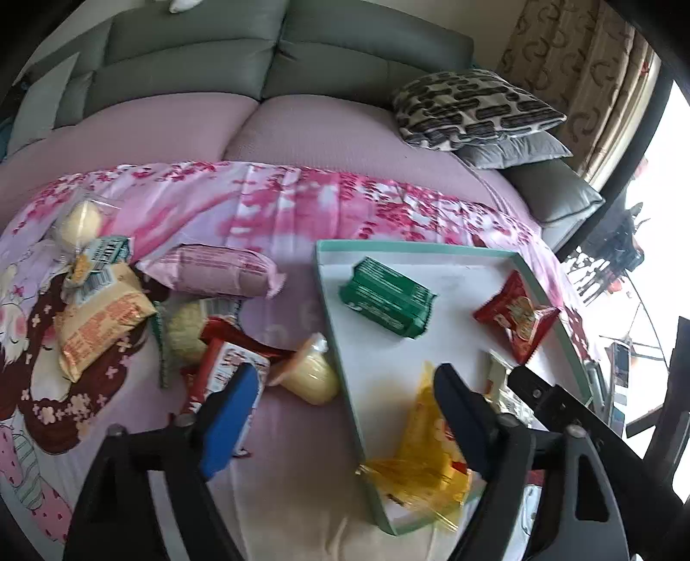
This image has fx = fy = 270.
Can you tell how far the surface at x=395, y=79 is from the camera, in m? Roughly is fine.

Approximately 0.68 meters.

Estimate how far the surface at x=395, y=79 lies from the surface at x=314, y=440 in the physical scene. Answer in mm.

It comes to 1026 millimeters.

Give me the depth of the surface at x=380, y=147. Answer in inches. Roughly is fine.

The depth is 18 inches.

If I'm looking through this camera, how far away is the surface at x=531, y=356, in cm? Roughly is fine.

It's roughly 23 centimeters from the lens.

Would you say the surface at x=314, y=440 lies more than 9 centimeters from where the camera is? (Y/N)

Y

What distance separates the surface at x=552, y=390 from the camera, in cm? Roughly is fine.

12 centimeters, roughly.

